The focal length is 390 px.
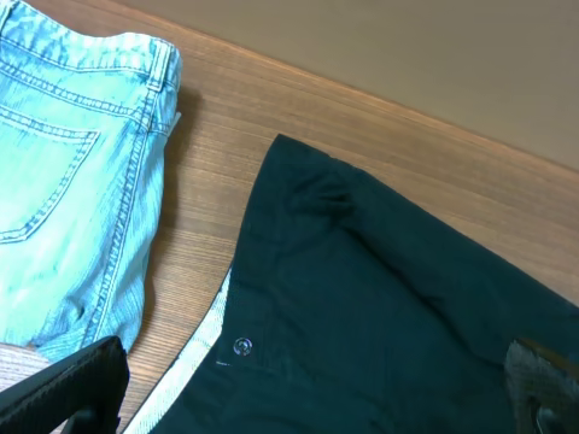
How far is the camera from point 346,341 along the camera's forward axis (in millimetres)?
372

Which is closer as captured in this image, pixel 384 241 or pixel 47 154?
pixel 47 154

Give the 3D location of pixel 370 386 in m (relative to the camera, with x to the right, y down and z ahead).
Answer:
(0.076, 0.158, 0.359)

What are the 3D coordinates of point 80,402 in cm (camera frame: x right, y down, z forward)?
(-4.2, 3.7, 8.1)

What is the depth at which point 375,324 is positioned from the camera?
38.5cm

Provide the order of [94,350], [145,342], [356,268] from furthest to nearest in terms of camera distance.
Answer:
[356,268]
[145,342]
[94,350]

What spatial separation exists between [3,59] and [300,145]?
0.934 feet

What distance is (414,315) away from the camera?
39.8cm

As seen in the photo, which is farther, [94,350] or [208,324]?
[208,324]

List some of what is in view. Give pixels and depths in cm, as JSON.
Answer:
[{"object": "black shorts", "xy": [416, 315], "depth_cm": 39.9}]

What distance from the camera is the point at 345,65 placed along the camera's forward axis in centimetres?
47.1

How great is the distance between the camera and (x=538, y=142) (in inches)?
19.84

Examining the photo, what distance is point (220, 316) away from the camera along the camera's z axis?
1.180 ft

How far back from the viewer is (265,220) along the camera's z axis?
15.87 inches

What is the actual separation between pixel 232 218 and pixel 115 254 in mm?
116

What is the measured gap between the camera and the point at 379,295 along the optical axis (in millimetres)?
398

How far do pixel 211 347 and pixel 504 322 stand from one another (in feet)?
1.019

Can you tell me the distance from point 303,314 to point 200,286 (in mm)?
99
